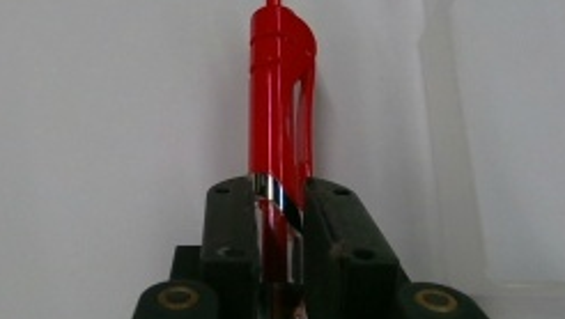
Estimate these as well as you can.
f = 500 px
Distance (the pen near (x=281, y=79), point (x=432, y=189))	5.7 cm
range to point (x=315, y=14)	15.2 cm
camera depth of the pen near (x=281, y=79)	10.2 cm
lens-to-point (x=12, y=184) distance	12.5 cm
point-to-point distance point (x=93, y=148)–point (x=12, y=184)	2.3 cm
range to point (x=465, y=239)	13.1 cm
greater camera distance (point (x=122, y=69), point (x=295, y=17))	point (x=122, y=69)
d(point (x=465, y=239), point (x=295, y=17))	7.0 cm
